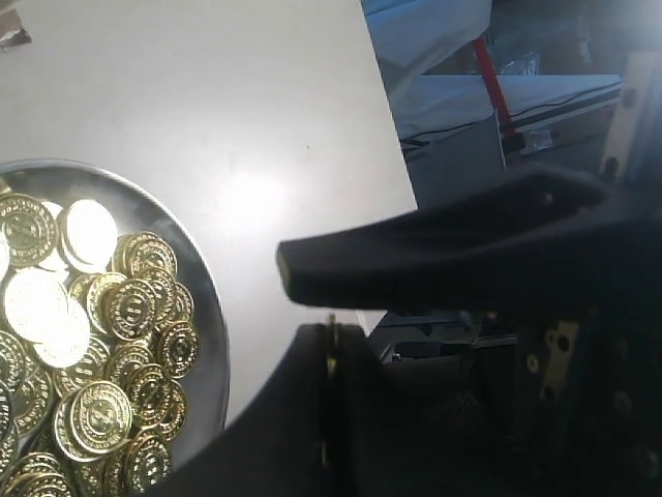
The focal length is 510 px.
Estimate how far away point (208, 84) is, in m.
0.416
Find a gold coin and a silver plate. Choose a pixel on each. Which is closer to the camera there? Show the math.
Gold coin: at (178, 351), depth: about 31.4 cm
Silver plate: at (63, 181), depth: about 26.5 cm
Comparison: 26.5 < 31.4
Closer: silver plate
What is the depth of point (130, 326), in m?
0.286
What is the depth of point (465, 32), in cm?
188.5
